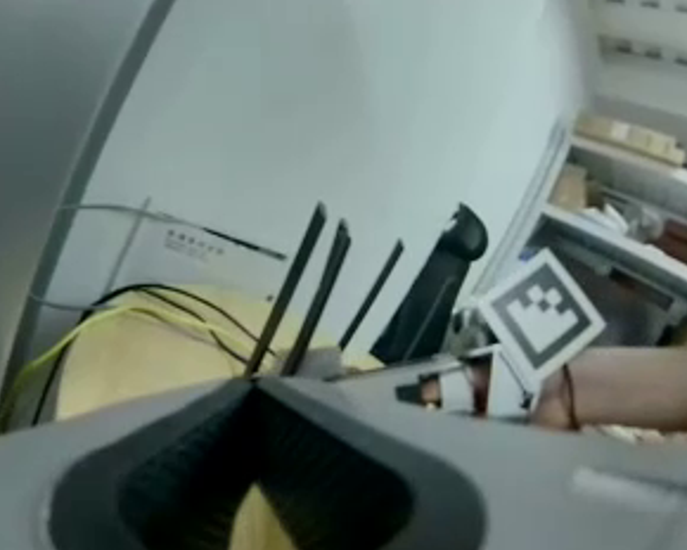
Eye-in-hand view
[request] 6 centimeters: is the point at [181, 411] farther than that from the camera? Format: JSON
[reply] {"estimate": true}
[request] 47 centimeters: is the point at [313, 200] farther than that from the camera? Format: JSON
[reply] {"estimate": true}
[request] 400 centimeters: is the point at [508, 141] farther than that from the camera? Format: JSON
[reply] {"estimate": false}
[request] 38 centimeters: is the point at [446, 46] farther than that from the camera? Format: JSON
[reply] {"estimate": true}
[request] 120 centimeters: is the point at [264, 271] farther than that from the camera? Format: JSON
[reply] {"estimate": false}
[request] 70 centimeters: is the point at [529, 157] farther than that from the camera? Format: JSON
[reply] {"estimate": true}
